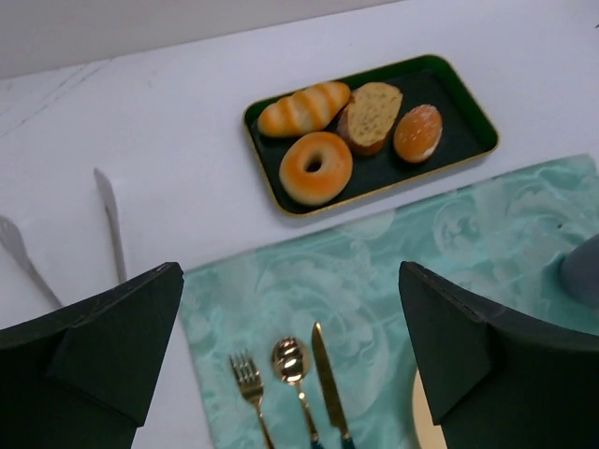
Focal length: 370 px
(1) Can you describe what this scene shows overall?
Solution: A white tabletop is partly covered by a patterned cloth with cutlery laid out on it. Behind the cloth sits a tray holding various breads, and dark gripper fingers reach in from the lower corners.
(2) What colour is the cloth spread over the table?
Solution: Teal green
(3) farther from camera: the point at (533,168) than the cutlery at (327,394)?
Solution: Yes
(4) What depth does the camera see the plate at (423,435) at? Measure in inches. No need to be exact. Write numbers in words.
Solution: Fourteen inches
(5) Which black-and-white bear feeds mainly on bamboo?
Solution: The giant panda
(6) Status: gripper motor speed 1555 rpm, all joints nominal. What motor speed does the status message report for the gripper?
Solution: The gripper motor speed is 1555 rpm.
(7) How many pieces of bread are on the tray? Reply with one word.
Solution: Four
